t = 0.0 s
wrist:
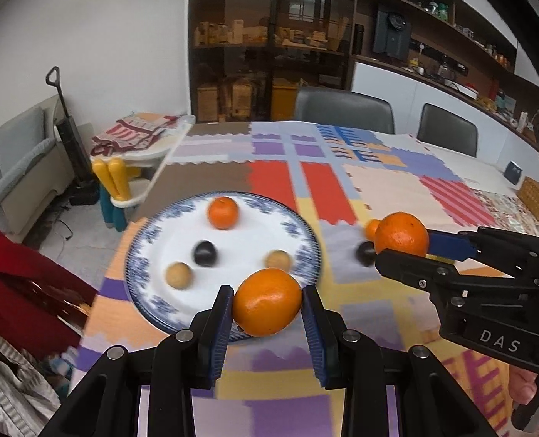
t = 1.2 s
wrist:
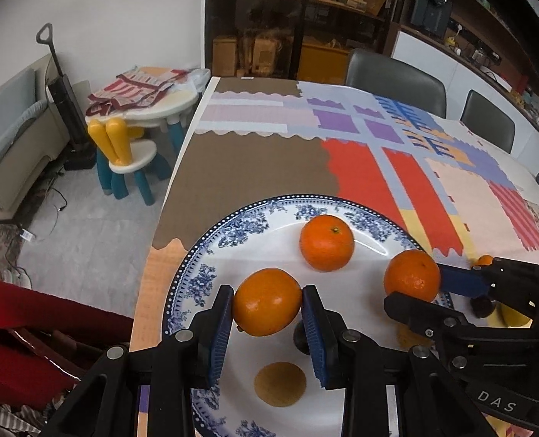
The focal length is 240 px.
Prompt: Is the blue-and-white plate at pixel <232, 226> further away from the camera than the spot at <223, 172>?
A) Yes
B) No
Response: B

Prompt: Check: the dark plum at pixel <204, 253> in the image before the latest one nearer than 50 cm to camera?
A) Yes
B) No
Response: A

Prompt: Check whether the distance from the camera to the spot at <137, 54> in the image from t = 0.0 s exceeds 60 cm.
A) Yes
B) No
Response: A

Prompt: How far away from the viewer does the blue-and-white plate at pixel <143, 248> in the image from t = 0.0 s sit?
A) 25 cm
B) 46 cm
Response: A

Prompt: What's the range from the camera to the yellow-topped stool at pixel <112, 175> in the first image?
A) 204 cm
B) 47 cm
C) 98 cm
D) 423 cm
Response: C

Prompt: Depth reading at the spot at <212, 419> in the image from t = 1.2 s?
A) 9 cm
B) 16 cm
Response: A

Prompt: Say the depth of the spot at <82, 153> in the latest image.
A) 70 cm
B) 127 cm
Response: B

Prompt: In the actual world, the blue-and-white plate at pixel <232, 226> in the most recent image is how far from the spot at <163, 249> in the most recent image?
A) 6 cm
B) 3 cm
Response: A

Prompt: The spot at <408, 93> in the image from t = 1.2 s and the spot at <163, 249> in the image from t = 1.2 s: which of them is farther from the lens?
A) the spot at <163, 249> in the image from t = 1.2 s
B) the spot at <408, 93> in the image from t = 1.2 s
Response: B

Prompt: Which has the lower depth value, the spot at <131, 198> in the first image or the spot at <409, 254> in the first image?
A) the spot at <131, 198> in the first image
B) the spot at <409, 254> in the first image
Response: B

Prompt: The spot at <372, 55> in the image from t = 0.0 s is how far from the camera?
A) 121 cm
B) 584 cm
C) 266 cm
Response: A

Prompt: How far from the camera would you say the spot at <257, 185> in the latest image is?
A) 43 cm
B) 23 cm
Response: B

